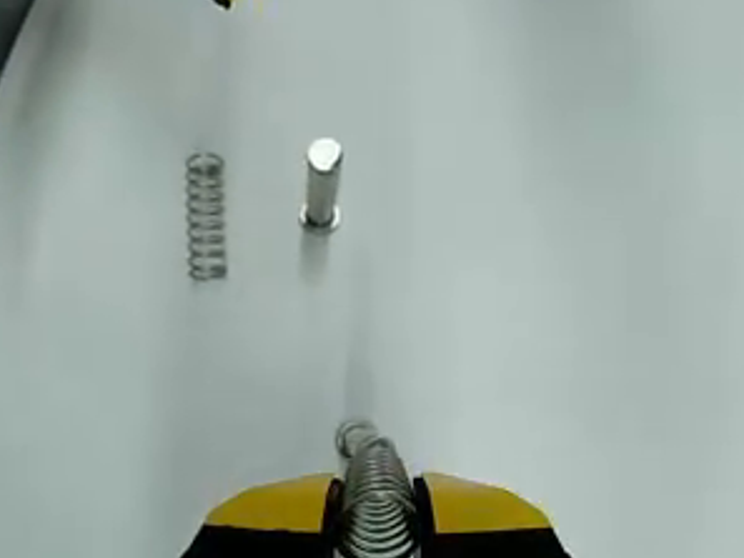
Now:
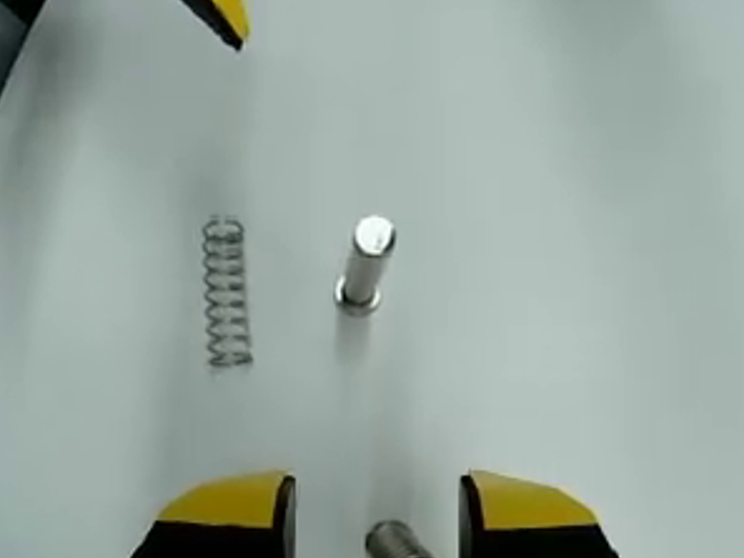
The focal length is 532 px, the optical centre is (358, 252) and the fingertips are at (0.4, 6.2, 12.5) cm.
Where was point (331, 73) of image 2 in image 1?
[309, 30]
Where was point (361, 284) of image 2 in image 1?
[322, 206]
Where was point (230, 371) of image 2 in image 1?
[207, 284]
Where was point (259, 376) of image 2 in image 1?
[232, 288]
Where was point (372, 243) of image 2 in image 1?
[322, 161]
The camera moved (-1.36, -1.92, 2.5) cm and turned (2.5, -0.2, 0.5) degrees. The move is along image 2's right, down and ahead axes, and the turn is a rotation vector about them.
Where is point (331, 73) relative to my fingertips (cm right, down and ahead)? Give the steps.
Same point in image 1: (309, 30)
Lens distortion: too large to triangulate
Depth by eye ~ 23.3 cm
Right of the camera ~ -1.2 cm
Down from the camera ~ -8.1 cm
From the fingertips = (right, down, depth) - fingertips = (-1.2, -8.1, 23.3) - (0.4, 6.2, 12.5) = (-1.6, -14.3, 10.8) cm
Would closing now pinch that exact spot? no
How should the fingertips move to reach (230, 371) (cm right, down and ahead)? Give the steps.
Same point in image 1: (207, 284)
Lens distortion: small
Without the rotation = (207, 284) rotated by (-2.5, 0.2, -0.5) degrees = (209, 309)
Shift in y = 309 - 371 = -62 px
Pixels from centre = 309 - 252 = 57 px
Depth = (focal length * move down - pixels from centre * move ahead) / shift = (532 * (-1.92) - 57 * 2.5) / (-62) = (-1021.44 - 142.5) / (-62) = -1163.94 / (-62) = 18.8 cm
Right of the camera ~ -4.7 cm
Down from the camera ~ 4.4 cm
From the fingertips = (right, down, depth) - fingertips = (-4.7, 4.4, 18.8) - (0.4, 6.2, 12.5) = (-5.1, -1.8, 6.3) cm
Would closing now pinch that exact spot? no
